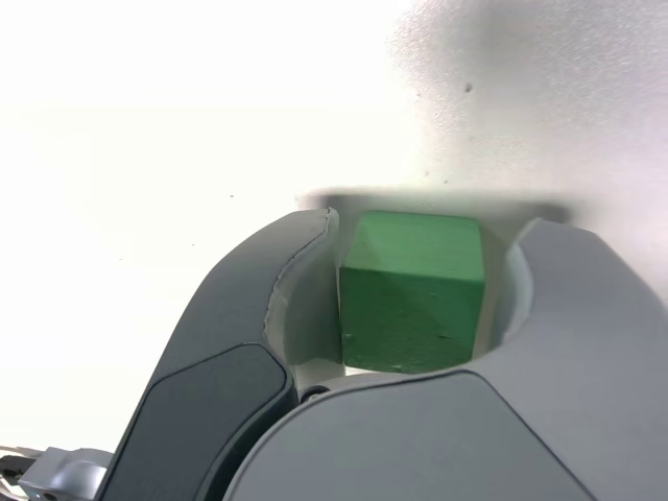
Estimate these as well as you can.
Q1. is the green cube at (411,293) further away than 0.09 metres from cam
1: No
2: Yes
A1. 2: Yes

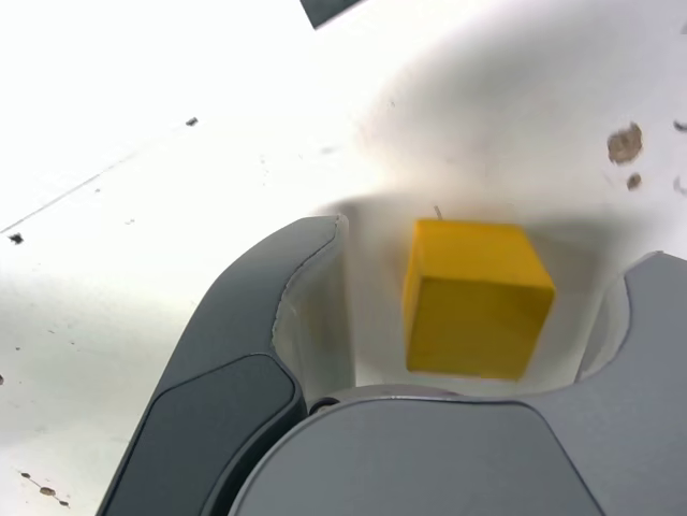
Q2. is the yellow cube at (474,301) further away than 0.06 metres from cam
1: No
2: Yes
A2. 2: Yes

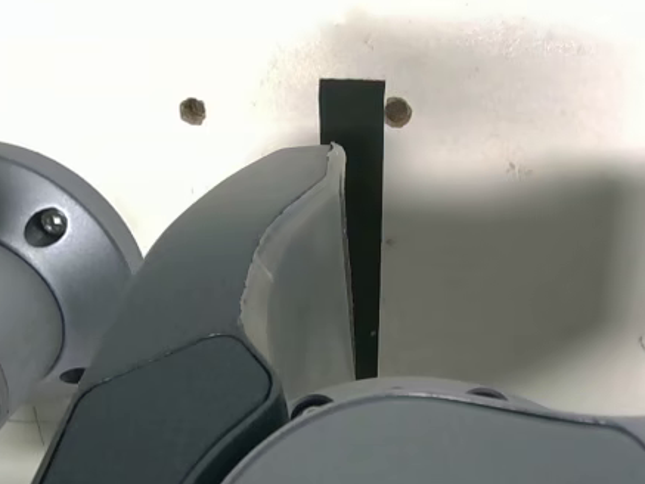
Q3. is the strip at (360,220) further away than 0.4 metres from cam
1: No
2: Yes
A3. 1: No

